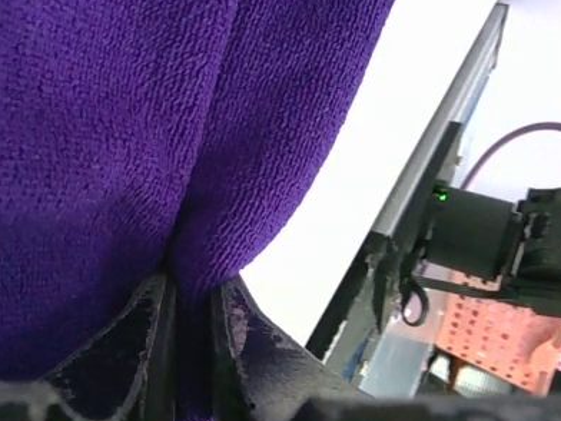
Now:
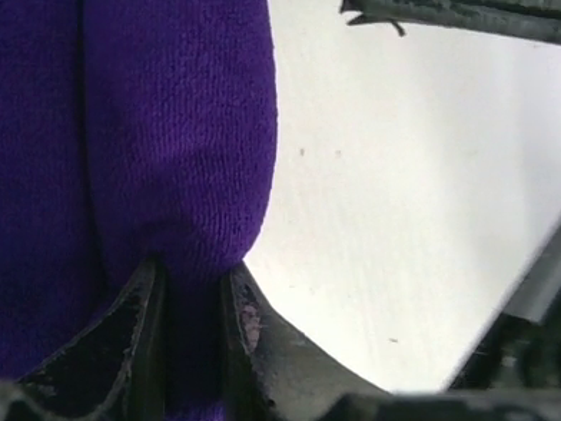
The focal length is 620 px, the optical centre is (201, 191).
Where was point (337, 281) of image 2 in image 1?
hidden
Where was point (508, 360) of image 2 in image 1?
[369, 271]
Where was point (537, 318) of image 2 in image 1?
[390, 233]
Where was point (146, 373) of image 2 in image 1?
on the gripper
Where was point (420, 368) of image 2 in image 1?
[319, 283]
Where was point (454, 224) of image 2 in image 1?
[359, 145]
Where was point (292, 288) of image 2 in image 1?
hidden
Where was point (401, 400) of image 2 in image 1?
on the gripper
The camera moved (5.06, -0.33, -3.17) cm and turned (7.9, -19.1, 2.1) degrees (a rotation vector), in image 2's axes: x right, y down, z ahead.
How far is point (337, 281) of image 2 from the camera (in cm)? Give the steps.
In image 1: hidden, so can't triangulate
Estimated depth ≈ 23.3 cm
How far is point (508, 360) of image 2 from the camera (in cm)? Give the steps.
In image 1: (369, 271)
Lens distortion: small
With the camera's turn undone = (369, 271) rotated by (-7.9, 19.1, -2.1) degrees = (639, 371)
Disparity in x = 639 - 508 = 131 px
Pixels from centre = 639 - 201 = 438 px
Depth = (focal length · move right - pixels from centre · move ahead) / disparity = (620 · 5.06 - 438 · (-3.17)) / 131 = (3137.2 - (-1388.46)) / 131 = 4525.66 / 131 = 34.5 cm
